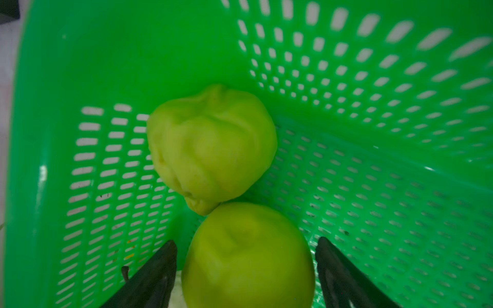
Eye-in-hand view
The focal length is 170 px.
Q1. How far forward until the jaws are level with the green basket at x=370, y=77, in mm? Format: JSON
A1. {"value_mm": 7}

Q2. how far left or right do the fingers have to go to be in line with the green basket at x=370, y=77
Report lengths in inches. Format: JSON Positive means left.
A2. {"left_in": -1.8}

